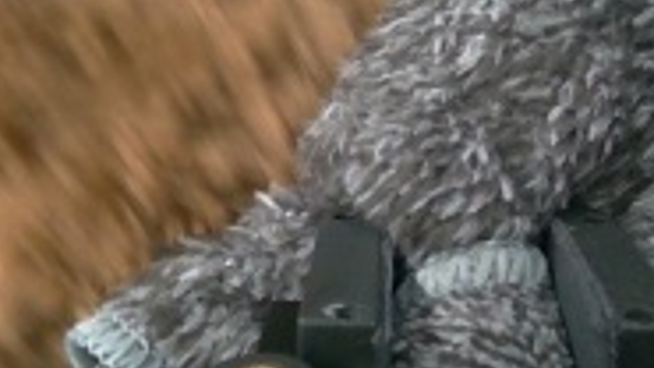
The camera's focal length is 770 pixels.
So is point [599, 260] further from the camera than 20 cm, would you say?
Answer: no
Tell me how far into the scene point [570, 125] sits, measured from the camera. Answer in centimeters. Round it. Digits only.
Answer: 9
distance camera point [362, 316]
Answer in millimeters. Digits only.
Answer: 74
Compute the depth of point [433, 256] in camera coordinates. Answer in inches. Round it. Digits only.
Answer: 4
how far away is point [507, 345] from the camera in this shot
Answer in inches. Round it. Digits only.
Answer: 3
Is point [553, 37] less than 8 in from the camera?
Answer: yes
